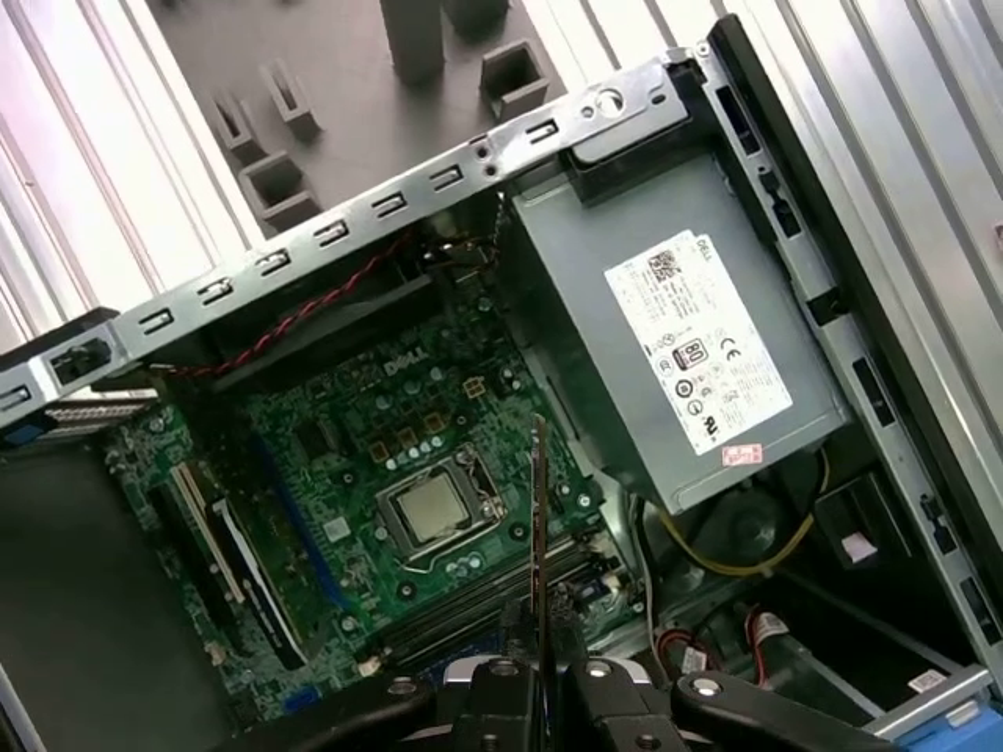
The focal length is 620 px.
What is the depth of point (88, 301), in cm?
37.1
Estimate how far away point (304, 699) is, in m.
0.355
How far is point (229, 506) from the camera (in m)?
0.294
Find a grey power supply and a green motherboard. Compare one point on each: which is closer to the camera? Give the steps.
Grey power supply: pixel (677, 345), depth ≈ 23.3 cm
Green motherboard: pixel (384, 508), depth ≈ 36.2 cm
Comparison: 23.3 < 36.2
Answer: grey power supply
